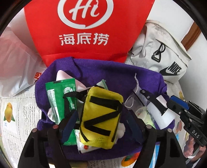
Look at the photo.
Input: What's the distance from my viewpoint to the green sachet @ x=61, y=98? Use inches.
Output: 4.8 in
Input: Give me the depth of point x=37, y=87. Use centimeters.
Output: 11.5 cm
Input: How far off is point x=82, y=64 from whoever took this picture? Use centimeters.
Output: 17.4 cm
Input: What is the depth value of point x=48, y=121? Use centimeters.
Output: 11.0 cm
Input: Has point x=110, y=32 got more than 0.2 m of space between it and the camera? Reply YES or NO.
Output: NO
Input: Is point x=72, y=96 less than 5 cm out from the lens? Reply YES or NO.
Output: NO
